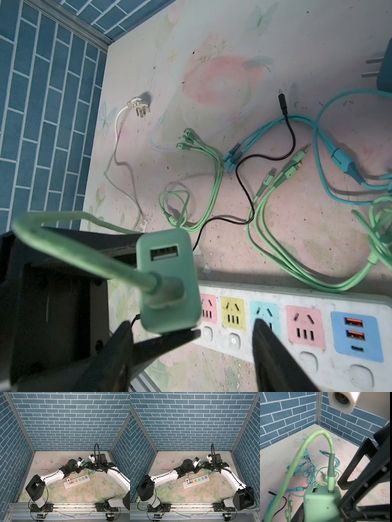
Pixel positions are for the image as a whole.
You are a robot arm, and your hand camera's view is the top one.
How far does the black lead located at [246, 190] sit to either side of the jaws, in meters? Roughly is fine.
0.09 meters to the right

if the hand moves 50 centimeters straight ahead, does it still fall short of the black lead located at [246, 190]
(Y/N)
N

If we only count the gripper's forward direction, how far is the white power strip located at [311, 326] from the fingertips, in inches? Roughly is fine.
3 inches

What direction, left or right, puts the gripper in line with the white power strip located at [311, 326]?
right

